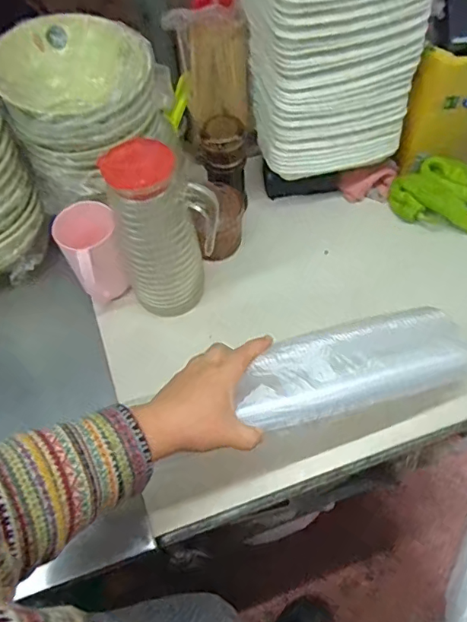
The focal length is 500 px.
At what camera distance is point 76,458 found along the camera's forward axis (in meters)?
0.375

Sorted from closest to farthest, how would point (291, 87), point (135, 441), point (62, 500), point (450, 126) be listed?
point (62, 500) < point (135, 441) < point (291, 87) < point (450, 126)

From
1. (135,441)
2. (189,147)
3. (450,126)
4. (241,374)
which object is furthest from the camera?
(189,147)

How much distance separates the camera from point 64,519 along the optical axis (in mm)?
364

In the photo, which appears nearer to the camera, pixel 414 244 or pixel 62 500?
pixel 62 500

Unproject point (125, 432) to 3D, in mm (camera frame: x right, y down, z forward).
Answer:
(-87, 99, 397)

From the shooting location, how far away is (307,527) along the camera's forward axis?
3.467ft

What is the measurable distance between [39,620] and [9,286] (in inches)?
22.81

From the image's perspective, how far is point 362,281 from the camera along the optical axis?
2.296 ft

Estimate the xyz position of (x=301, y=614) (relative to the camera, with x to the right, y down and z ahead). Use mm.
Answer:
(146, 648, 1015)

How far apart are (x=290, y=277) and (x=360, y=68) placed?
0.264m

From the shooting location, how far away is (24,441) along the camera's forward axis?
36.9 centimetres

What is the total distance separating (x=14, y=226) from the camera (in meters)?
0.624

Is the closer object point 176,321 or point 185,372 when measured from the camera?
point 185,372

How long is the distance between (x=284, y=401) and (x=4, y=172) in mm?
417

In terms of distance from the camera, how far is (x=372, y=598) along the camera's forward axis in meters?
1.114

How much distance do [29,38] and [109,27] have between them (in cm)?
9.6

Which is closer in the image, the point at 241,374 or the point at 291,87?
the point at 241,374

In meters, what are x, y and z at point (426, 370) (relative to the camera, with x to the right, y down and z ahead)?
(0.200, 0.063, 0.514)

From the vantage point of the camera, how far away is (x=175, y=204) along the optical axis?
0.543 meters

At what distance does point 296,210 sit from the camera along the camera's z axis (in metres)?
0.758

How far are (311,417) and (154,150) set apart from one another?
32.6cm

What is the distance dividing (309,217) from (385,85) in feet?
0.623
